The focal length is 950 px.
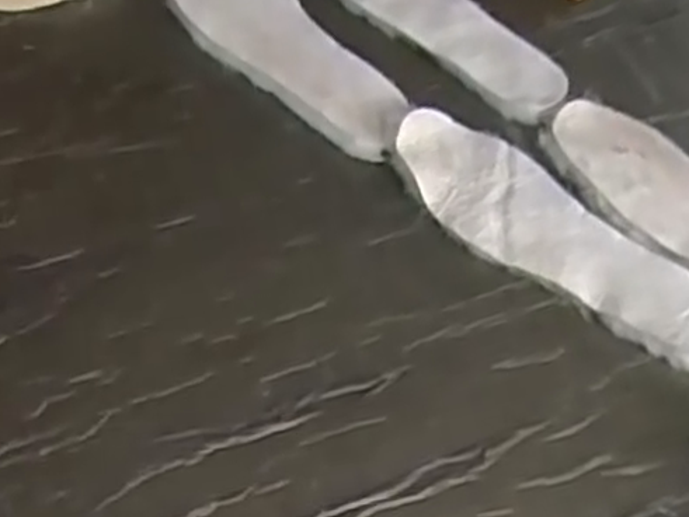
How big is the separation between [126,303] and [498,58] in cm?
35.9

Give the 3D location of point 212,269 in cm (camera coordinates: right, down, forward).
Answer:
(-8.7, 0.7, 62.3)

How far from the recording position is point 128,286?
604 millimetres

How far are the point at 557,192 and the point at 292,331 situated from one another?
22.3 cm

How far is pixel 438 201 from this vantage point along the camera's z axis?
68.0 cm

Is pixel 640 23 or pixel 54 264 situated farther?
pixel 640 23

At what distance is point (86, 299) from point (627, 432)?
0.349 metres

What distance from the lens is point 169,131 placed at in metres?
0.672

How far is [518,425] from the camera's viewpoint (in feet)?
2.023

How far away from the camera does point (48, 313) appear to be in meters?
0.582

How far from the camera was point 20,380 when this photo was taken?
0.555m

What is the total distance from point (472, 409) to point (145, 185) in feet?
0.848

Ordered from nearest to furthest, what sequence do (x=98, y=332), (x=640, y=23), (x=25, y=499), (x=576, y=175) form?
(x=25, y=499) < (x=98, y=332) < (x=576, y=175) < (x=640, y=23)

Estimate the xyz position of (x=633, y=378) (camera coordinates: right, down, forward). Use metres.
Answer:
(0.184, 0.076, 0.652)

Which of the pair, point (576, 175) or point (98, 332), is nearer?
point (98, 332)

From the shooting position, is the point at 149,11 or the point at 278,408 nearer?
the point at 278,408

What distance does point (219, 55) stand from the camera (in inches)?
28.21

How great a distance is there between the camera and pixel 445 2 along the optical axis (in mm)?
786

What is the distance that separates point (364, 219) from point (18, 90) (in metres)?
0.267

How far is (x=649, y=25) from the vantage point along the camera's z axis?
83.8 cm

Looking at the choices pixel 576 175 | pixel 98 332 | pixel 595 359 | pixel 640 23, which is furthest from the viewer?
pixel 640 23

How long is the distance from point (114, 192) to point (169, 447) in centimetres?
18.2

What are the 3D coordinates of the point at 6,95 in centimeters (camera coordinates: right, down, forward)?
(-24.4, -11.7, 65.9)
